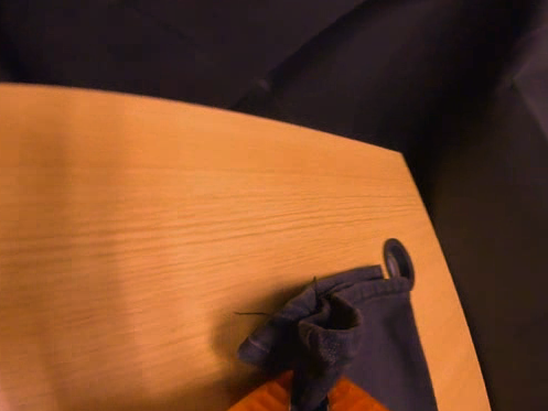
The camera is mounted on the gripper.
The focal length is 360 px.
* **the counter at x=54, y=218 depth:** 13 centimeters
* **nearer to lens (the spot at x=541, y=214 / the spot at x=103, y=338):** The spot at x=103, y=338
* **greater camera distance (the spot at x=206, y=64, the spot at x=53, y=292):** The spot at x=206, y=64
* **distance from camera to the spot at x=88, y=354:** 11 centimeters
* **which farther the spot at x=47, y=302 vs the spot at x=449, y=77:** The spot at x=449, y=77
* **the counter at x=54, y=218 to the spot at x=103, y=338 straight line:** 6 centimeters
